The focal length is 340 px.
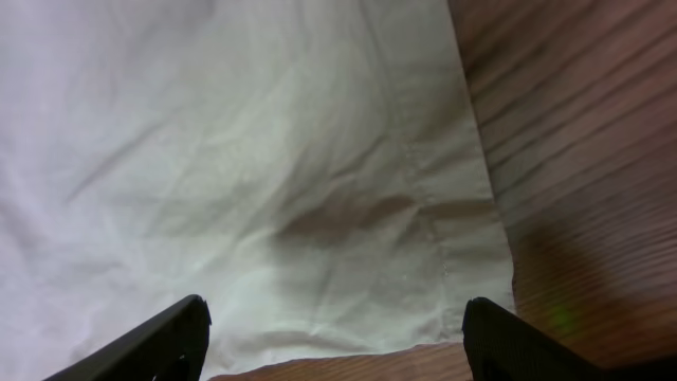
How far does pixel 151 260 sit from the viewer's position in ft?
0.667

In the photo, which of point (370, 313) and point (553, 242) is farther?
point (370, 313)

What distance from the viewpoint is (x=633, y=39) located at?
0.374 feet

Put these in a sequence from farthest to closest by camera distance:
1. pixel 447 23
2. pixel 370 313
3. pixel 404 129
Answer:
1. pixel 370 313
2. pixel 404 129
3. pixel 447 23

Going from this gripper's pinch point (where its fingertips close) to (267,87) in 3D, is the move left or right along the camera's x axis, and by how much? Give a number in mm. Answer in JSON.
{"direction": "left", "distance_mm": 28}

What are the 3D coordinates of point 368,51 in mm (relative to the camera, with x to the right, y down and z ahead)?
(13, -52, 129)

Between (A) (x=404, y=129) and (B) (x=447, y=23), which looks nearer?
(B) (x=447, y=23)

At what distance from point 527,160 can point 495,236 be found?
0.039 metres

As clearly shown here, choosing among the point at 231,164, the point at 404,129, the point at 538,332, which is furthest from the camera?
the point at 231,164

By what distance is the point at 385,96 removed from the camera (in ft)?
0.447

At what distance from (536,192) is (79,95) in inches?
8.27

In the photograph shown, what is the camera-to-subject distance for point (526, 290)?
0.171 m

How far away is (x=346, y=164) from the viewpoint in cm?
15.3

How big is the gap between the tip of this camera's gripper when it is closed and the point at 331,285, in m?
0.097

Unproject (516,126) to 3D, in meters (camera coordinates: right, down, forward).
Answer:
(0.071, -0.024, 0.134)

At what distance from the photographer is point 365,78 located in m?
0.134

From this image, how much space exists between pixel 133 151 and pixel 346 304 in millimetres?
138

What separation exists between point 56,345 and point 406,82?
1.054 ft

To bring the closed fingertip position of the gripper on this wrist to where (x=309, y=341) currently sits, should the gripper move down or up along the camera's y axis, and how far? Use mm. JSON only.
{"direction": "down", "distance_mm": 61}

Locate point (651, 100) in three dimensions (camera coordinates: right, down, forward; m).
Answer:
(0.113, -0.032, 0.122)

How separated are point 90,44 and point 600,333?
28.0 cm

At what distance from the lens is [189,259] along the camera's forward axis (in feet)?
0.647

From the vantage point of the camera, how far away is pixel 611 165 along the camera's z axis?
0.135m

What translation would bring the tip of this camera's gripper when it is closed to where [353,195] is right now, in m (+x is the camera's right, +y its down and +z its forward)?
(0.009, -0.032, 0.066)

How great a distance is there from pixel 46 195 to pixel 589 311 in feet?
0.978

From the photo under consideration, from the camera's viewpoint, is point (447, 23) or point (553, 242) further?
point (553, 242)

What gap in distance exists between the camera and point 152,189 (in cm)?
17.8
